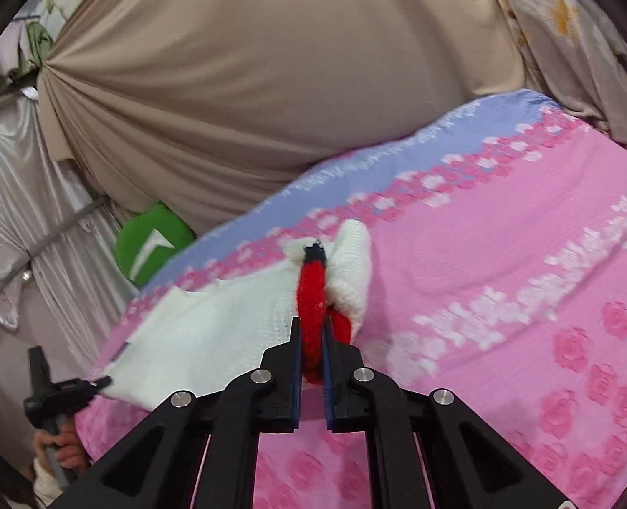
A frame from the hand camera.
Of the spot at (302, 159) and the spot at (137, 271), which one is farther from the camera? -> The spot at (137, 271)
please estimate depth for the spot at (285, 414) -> About 65 millimetres
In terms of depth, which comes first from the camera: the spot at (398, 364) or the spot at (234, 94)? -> The spot at (398, 364)
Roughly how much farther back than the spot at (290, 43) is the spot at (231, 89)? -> About 72 millimetres
